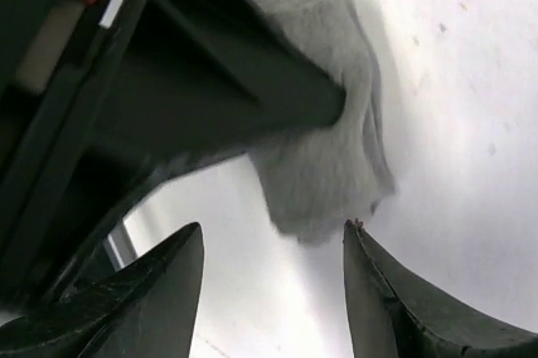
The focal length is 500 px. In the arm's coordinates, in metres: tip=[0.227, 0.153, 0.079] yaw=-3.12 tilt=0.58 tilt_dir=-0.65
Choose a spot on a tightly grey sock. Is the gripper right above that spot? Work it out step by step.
Tightly grey sock: at (326, 177)
Where the gripper would land: (335, 165)
Gap right in the picture ≈ -0.003 m
Gap up in the picture ≈ -0.006 m
Picture right, in the arm's axes = (cos(yaw), sin(yaw)) = (cos(-3.12), sin(-3.12)) = (-1.000, -0.022)
Picture up, in the arm's axes = (-sin(yaw), cos(yaw)) = (0.022, -1.000)
Move = gap right · picture right + gap up · picture up = -0.003 · (-1.000, -0.022) + (-0.006) · (0.022, -1.000) = (0.003, 0.006) m
New position = tip + move = (0.227, 0.153) + (0.003, 0.006) = (0.230, 0.159) m
Length of the move = √(0.003² + 0.006²) = 0.007 m
Lined up (within 0.02 m)? 0.007 < 0.02, so yes
